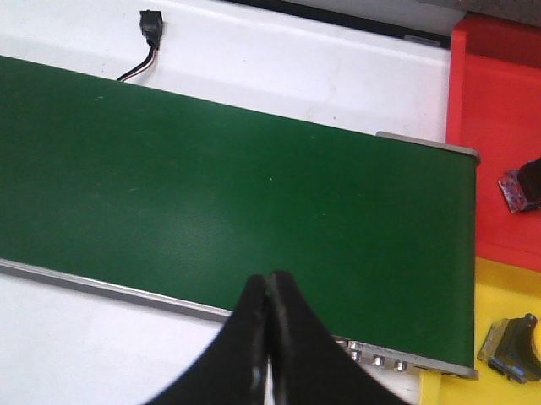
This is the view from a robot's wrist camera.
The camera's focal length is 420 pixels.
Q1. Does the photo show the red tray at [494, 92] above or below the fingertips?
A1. Above

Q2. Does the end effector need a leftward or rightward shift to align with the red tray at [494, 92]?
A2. Right

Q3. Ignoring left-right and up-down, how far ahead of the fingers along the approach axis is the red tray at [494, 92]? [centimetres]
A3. Approx. 33.3 centimetres

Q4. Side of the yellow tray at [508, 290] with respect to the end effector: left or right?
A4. Right

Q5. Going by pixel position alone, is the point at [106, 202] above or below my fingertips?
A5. Above

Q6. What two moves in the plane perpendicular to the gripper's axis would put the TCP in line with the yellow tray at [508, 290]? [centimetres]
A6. Right by 18.8 centimetres, then down by 12.1 centimetres

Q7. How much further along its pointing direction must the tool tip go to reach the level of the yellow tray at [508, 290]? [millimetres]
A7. Approx. 191 millimetres

